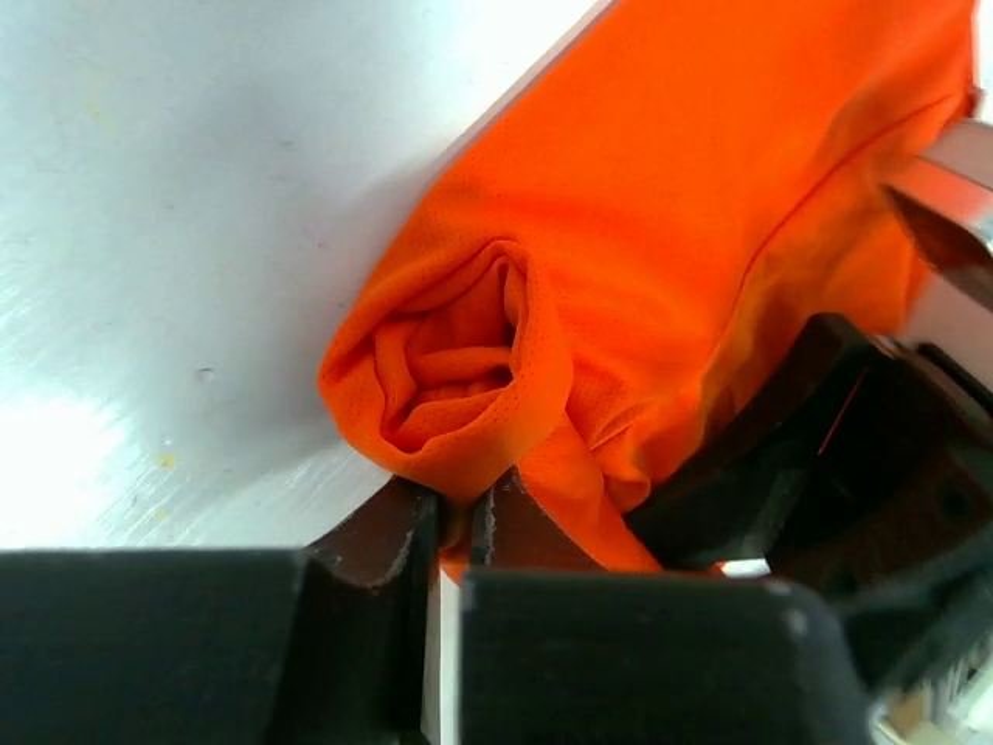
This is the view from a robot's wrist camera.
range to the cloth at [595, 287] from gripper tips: 2.1 inches.
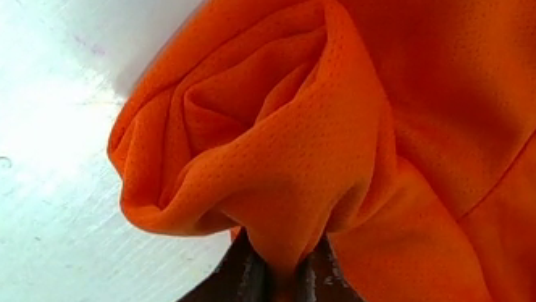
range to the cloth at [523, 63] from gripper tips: 2.8 inches.
